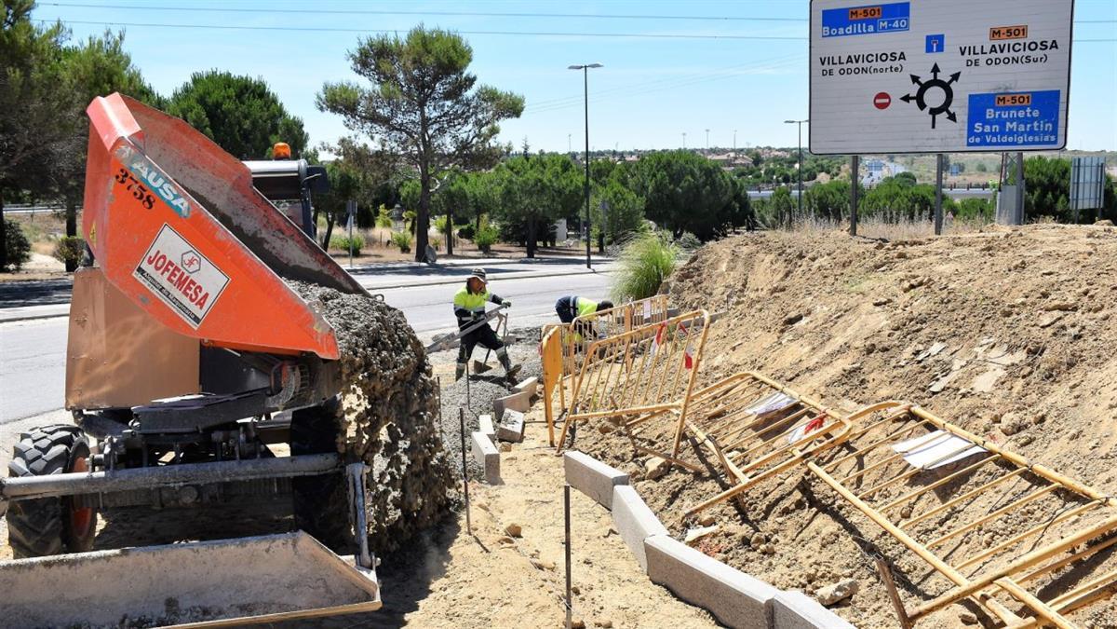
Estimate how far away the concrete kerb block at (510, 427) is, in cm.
1003.1
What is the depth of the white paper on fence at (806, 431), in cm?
741.0
